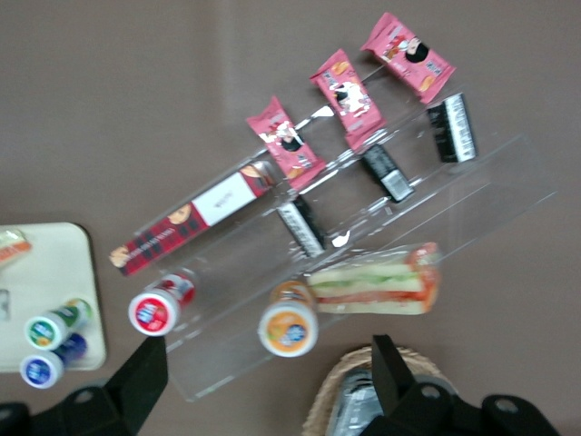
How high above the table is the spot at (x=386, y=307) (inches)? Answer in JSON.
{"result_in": 9.2}
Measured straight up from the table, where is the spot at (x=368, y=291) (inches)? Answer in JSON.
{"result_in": 8.6}
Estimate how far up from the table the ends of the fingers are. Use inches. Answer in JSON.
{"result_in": 16.3}
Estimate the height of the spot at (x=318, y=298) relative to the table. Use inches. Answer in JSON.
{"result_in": 6.3}
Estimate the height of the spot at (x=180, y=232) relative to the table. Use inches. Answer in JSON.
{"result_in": 4.4}
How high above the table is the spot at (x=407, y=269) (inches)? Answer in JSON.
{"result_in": 9.7}
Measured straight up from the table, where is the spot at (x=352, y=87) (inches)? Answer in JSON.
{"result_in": 2.6}
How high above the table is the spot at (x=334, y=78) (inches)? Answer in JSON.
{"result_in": 2.6}
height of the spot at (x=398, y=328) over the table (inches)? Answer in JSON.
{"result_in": 0.0}
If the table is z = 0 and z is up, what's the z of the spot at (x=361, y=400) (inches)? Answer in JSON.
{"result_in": 3.6}
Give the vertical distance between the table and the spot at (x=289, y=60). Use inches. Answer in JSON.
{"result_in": 0.0}
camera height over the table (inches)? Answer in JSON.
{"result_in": 22.0}
